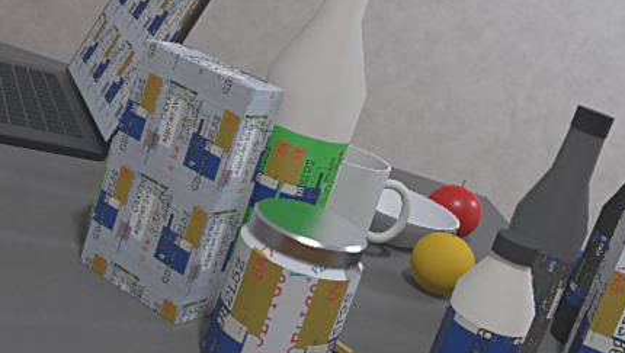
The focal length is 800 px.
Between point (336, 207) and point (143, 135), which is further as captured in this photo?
point (336, 207)

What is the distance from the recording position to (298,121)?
56.9cm

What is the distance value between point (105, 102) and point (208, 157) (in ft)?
1.329

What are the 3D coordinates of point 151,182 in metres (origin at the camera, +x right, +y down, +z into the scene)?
(-0.114, 0.004, 0.574)

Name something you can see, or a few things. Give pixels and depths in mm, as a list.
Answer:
- bottle (477,343): 520 mm
- box (179,179): 561 mm
- laptop (31,92): 962 mm
- jar (284,298): 494 mm

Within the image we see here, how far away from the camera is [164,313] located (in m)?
0.574

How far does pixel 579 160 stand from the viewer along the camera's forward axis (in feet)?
2.019

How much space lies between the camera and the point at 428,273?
77.5 centimetres

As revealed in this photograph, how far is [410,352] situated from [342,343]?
0.207 ft

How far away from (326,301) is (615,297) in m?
0.276

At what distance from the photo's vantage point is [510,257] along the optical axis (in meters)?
0.517

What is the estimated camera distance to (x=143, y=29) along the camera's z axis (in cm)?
92.7

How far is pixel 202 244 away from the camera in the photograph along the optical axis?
554mm

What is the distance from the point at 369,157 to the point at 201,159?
315 mm

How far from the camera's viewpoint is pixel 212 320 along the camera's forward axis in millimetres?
533

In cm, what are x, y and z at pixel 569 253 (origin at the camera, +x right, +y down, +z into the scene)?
(20.1, 6.0, 62.2)
